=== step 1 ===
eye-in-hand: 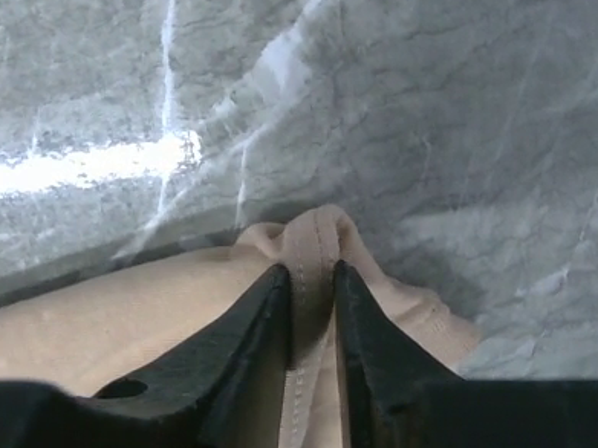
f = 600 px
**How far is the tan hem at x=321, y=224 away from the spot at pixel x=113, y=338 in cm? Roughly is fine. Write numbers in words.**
seven centimetres

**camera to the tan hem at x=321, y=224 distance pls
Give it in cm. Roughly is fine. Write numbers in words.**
sixteen centimetres

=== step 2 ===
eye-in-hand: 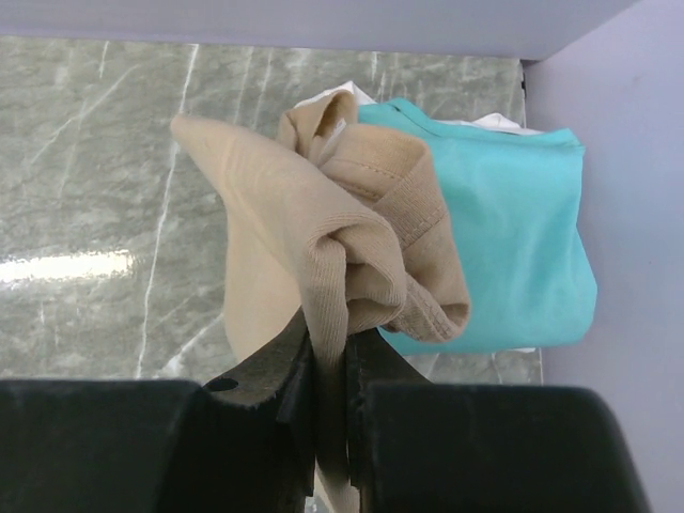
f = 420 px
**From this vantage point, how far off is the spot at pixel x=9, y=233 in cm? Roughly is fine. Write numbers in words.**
thirty-two centimetres

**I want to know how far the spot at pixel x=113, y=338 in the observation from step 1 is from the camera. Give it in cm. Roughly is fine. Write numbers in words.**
eighteen centimetres

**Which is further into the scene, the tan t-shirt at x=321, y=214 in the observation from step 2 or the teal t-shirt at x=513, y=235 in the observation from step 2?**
the teal t-shirt

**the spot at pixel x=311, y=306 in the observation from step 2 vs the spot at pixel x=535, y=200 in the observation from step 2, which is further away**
the spot at pixel x=535, y=200 in the observation from step 2

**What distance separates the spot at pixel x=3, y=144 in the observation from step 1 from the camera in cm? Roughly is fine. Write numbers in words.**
fifteen centimetres

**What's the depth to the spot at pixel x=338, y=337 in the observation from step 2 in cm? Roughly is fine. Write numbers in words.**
ten centimetres

